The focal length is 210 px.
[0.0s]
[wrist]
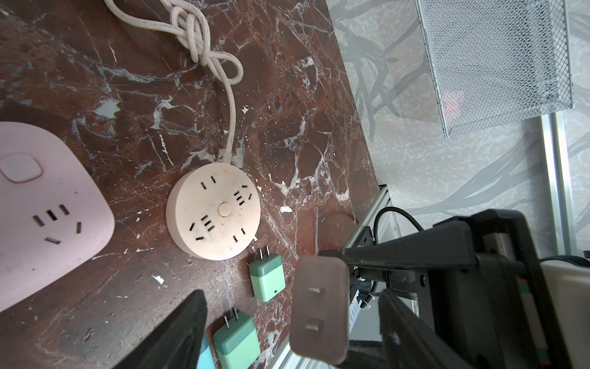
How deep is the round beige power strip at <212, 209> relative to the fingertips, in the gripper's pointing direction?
12.8 cm.
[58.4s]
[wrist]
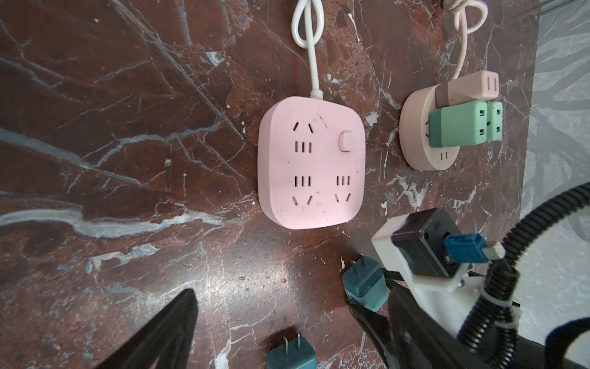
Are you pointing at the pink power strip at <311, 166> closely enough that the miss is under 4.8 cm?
Yes.
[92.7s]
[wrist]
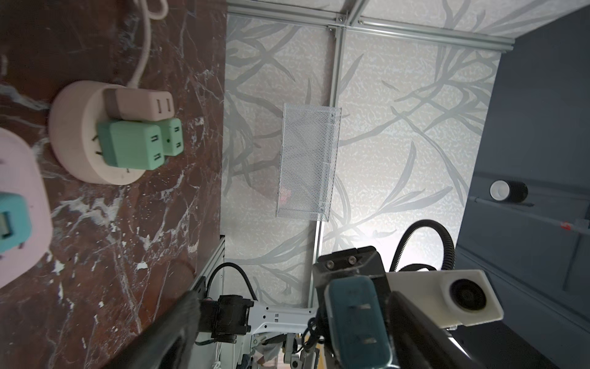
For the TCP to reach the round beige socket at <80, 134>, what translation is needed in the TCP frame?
Left by 18.5 cm, up by 4.3 cm, forward by 12.2 cm.
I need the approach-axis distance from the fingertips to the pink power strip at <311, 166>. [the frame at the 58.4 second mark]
9.3 cm.
